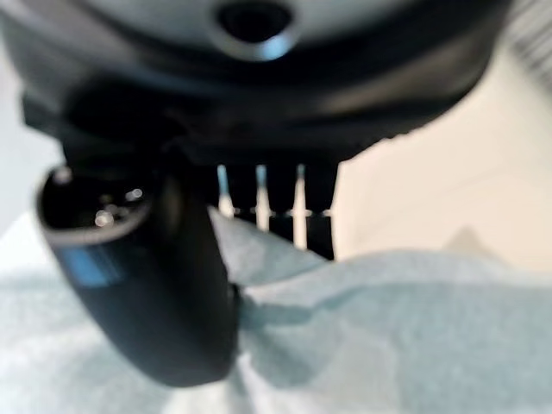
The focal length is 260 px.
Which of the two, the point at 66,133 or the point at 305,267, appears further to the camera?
the point at 305,267

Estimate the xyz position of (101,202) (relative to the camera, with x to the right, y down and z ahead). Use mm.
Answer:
(-49, -4, 73)

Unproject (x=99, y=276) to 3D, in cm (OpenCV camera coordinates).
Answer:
(-4.2, 1.5, 6.3)

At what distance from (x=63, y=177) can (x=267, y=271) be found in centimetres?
8.6

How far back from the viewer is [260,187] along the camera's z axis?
139 millimetres

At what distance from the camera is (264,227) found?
14.1 centimetres

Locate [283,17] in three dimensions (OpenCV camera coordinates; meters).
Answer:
(0.001, -0.033, 0.043)

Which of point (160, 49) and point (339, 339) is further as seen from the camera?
point (339, 339)

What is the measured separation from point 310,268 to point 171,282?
73 millimetres

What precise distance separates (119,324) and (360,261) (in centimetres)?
11.5

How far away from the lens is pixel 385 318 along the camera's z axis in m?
0.169

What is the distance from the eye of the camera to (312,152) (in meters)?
0.085

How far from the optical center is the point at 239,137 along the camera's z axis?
64 mm

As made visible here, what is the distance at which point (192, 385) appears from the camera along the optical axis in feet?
0.340

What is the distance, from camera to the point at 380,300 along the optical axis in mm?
144

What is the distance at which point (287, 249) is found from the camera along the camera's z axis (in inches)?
5.09

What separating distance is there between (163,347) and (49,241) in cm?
4.4

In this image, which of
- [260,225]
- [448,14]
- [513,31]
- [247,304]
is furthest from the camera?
[513,31]

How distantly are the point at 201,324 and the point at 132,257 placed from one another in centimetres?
3.4

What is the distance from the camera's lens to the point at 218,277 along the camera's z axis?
3.42 inches

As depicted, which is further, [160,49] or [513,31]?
[513,31]

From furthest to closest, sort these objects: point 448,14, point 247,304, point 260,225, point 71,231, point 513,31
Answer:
point 513,31, point 260,225, point 247,304, point 71,231, point 448,14
